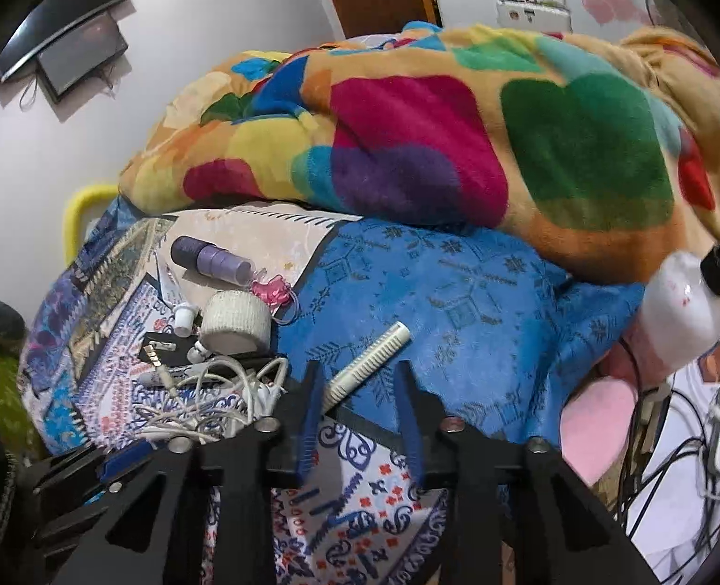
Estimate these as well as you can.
**Point to a colourful blanket. If something is missing from the image, reply "missing".**
(410, 144)

**Quick one: depth of the bandage roll? Roughly is fine. If something is missing from the image, reply "missing".**
Roughly 13 cm.

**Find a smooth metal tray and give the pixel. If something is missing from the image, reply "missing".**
missing

**How far off is the spot at pixel (355, 188) from whoever took this picture? Roughly is fine.**
Roughly 23 cm.

**For this image, determine the depth of the spot at pixel (118, 343). Roughly is fine.**
Roughly 20 cm.

**What's the range from the camera to the blue cloth at (457, 318)? Roughly is fine. If something is missing from the image, reply "missing".**
Roughly 13 cm.

**Locate the ribbed white stick with one point. If something is missing from the image, reply "missing".**
(368, 362)

